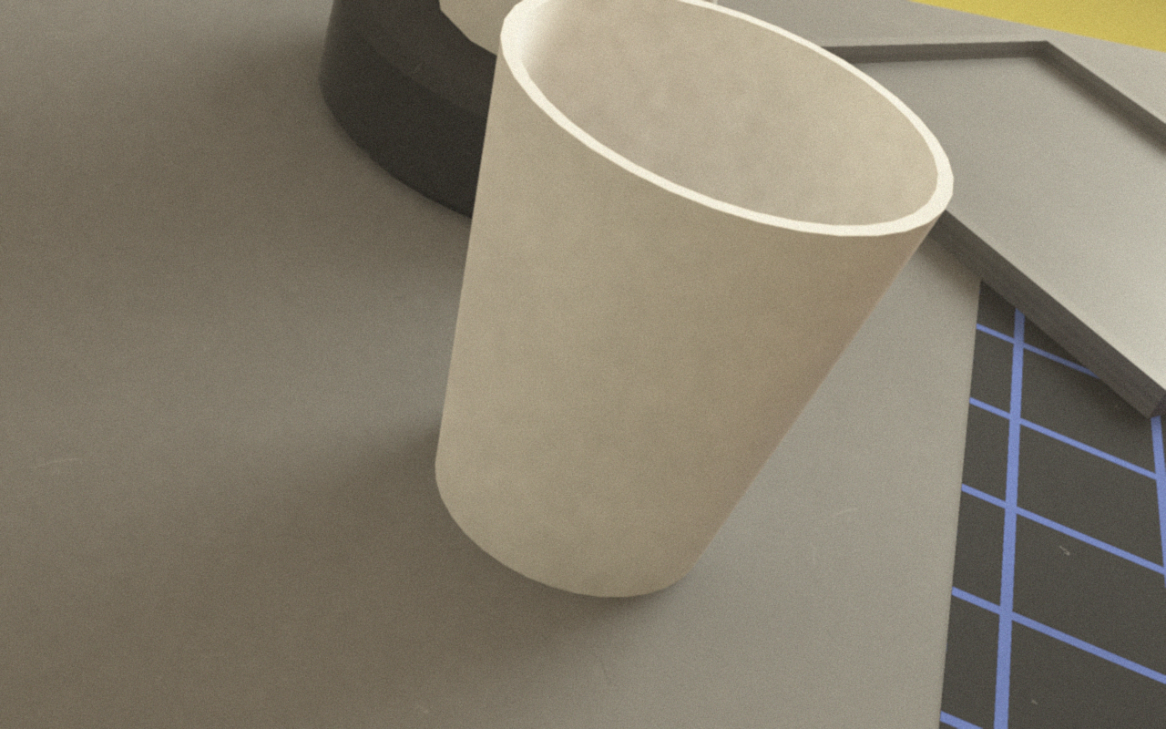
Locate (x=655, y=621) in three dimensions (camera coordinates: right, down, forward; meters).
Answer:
(0.015, 0.052, 0.326)

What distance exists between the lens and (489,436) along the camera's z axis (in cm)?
31.2

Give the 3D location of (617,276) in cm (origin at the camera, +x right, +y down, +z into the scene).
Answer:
(0.6, -1.5, 27.4)

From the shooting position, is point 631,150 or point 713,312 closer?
point 713,312

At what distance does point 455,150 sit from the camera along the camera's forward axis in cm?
41.7

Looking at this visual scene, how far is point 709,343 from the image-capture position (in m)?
0.279

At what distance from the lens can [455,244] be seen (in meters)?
0.417

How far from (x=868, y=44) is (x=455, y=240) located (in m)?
0.238

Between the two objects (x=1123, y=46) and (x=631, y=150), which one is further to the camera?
(x=1123, y=46)

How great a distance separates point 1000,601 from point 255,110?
0.233m

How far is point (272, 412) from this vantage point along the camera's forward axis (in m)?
0.342

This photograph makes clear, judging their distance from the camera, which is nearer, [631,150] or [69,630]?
[69,630]

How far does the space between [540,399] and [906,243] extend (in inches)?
2.82

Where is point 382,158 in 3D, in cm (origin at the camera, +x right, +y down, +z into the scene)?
(-5.3, -5.5, 43.0)

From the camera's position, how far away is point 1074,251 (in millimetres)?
522

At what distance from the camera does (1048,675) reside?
1.150 feet

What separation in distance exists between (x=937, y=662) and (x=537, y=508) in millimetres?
96

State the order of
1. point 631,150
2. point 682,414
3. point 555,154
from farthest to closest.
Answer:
point 631,150 > point 682,414 > point 555,154

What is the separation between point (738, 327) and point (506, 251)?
0.146ft

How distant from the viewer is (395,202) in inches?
16.72

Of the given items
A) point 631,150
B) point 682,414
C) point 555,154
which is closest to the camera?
point 555,154

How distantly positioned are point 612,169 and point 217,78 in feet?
0.717

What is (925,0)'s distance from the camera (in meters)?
3.247
